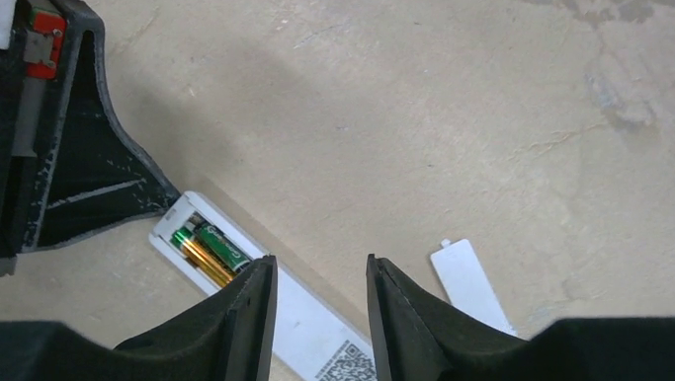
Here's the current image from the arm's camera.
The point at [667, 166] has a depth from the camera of 24.8cm.
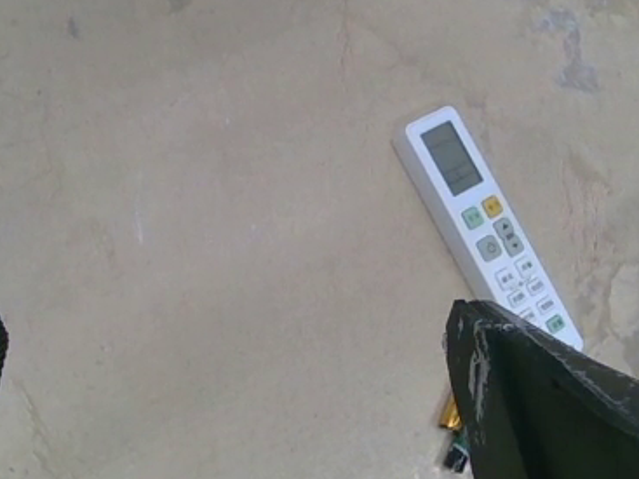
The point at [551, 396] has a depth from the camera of 10.9cm.
